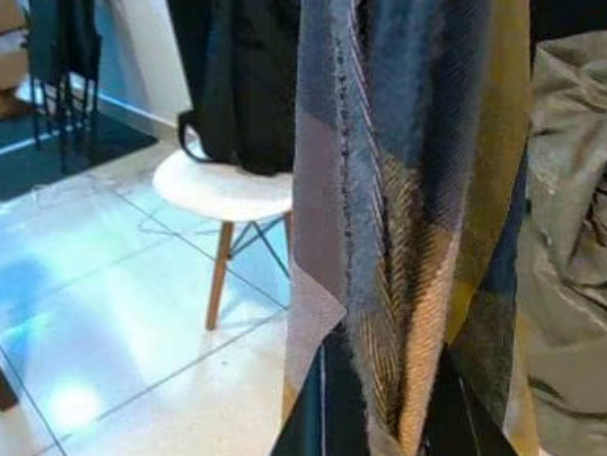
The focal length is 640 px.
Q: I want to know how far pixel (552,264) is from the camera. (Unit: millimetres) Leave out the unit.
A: 914
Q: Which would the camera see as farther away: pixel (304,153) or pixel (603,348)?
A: pixel (603,348)
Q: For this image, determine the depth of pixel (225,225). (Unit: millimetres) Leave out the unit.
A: 1320
